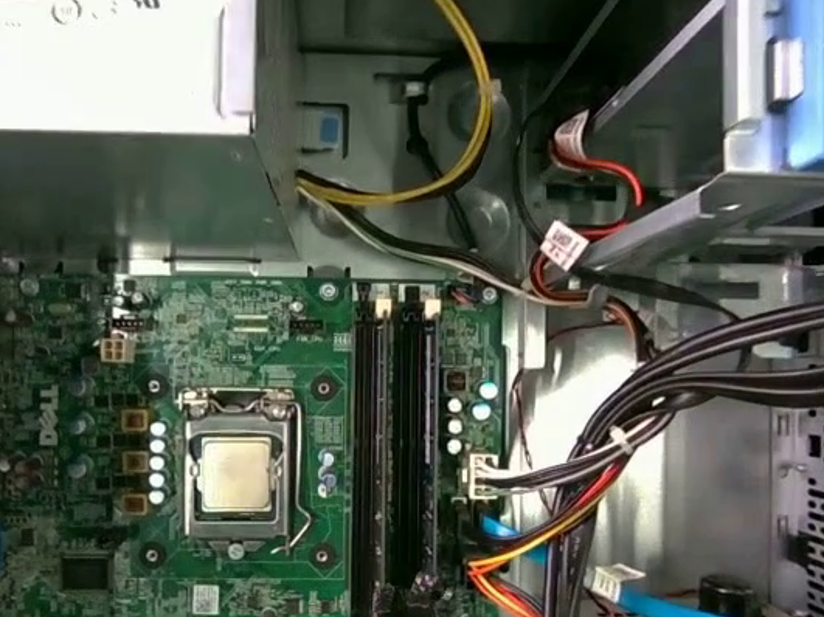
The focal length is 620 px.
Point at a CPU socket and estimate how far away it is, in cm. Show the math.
Location: (242, 433)
Endpoints: (238, 389), (238, 540)
Size in pixels = 540 - 389 = 151 px
Physical size ≈ 6.6 cm
Depth = focal length * physical size / size in pixels = 620 * 6.6 / 151 = 27.1 cm
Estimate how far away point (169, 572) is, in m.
0.27
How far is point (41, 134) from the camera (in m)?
0.14
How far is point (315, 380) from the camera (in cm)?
27.6
